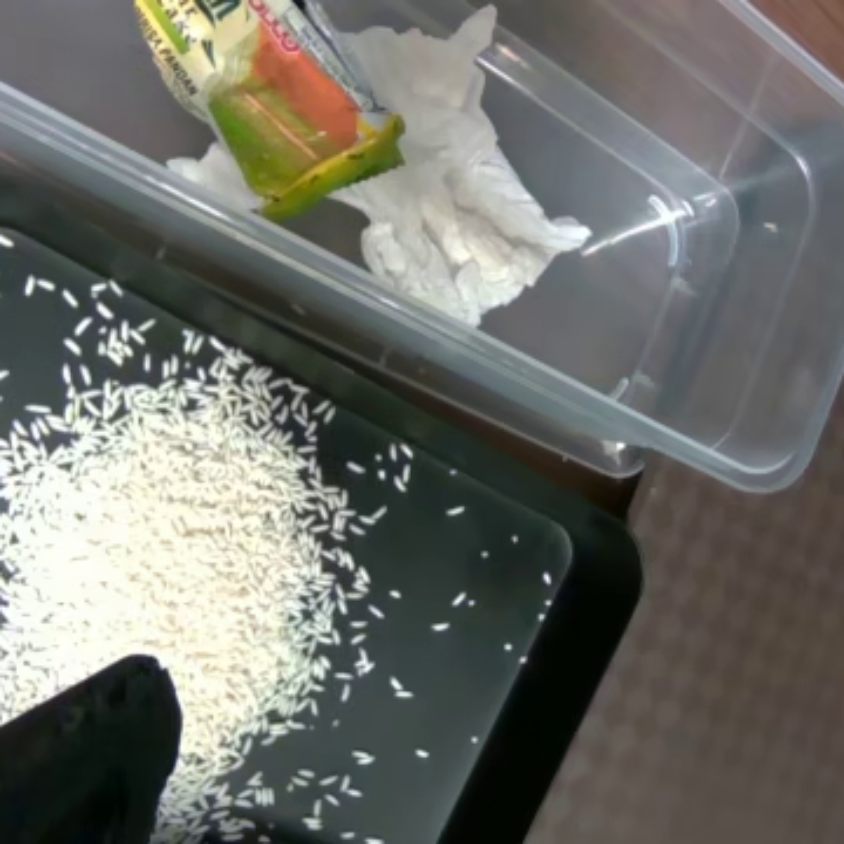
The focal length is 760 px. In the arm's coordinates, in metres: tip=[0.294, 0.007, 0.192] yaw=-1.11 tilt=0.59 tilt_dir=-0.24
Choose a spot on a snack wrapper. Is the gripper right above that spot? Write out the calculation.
Snack wrapper: at (261, 73)
Spot straight below the gripper: (286, 505)
Gap right in the picture ≈ -0.015 m
Gap up in the picture ≈ 0.134 m
Picture right, in the arm's axes = (cos(yaw), sin(yaw)) = (cos(-1.11), sin(-1.11)) = (0.445, -0.896)
Picture up, in the arm's axes = (-sin(yaw), cos(yaw)) = (0.896, 0.445)
Move = gap right × picture right + gap up × picture up = -0.015 × (0.445, -0.896) + 0.134 × (0.896, 0.445) = (0.113, 0.073) m
New position = tip + move = (0.294, 0.007) + (0.113, 0.073) = (0.407, 0.080) m
Length of the move = √(0.113² + 0.073²) = 0.135 m
Lined up (within 0.02 m)? 0.135 ≥ 0.02, so no
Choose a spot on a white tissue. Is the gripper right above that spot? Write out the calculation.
White tissue: at (465, 242)
Spot straight below the gripper: (286, 505)
Gap right in the picture ≈ 0.056 m
Gap up in the picture ≈ 0.094 m
Picture right, in the arm's axes = (cos(yaw), sin(yaw)) = (cos(-1.11), sin(-1.11)) = (0.445, -0.896)
Picture up, in the arm's axes = (-sin(yaw), cos(yaw)) = (0.896, 0.445)
Move = gap right × picture right + gap up × picture up = 0.056 × (0.445, -0.896) + 0.094 × (0.896, 0.445) = (0.109, -0.008) m
New position = tip + move = (0.294, 0.007) + (0.109, -0.008) = (0.403, -0.001) m
Length of the move = √(0.109² + (-0.008)²) = 0.109 m
Lined up (within 0.02 m)? 0.109 ≥ 0.02, so no
